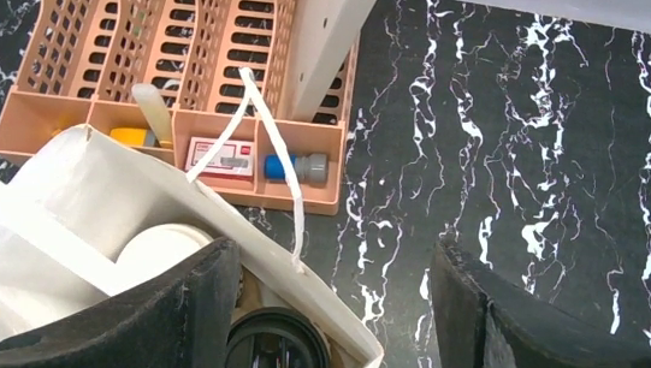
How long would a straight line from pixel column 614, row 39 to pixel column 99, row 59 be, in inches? 25
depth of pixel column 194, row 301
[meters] 0.11
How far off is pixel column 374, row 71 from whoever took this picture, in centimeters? 62
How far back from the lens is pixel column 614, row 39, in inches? 25
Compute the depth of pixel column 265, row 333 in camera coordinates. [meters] 0.38
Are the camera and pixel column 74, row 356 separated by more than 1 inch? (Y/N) Y
